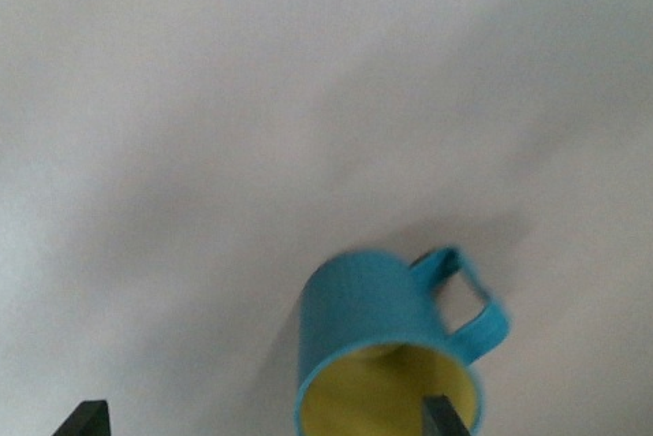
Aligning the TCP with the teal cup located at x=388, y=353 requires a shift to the right.
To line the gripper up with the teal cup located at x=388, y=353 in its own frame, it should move 6.2 cm right and 3.9 cm down.
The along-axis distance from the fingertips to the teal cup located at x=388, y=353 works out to 13.9 cm.
